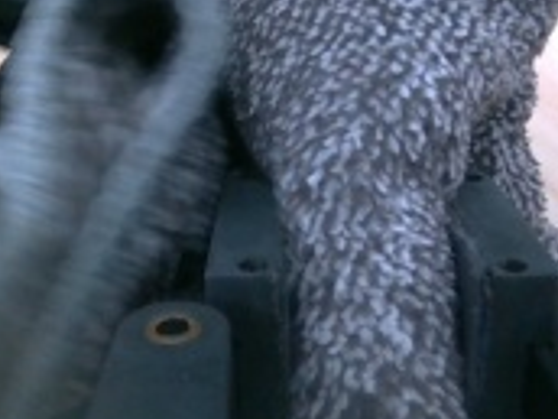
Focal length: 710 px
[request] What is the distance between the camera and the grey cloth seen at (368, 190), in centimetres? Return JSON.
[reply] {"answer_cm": 7.9}
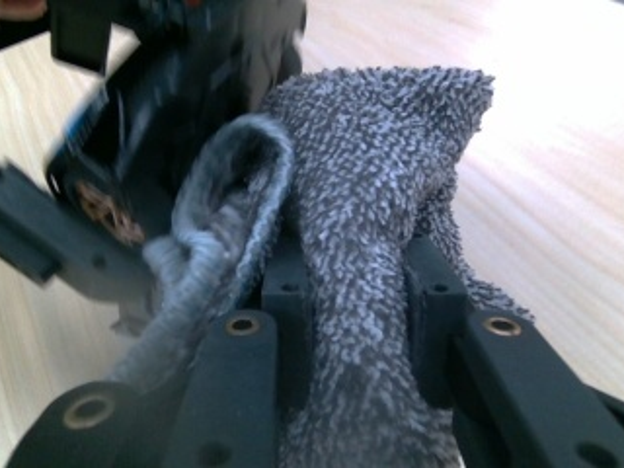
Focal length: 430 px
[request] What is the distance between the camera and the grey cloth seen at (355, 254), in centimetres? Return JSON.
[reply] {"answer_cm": 8.0}
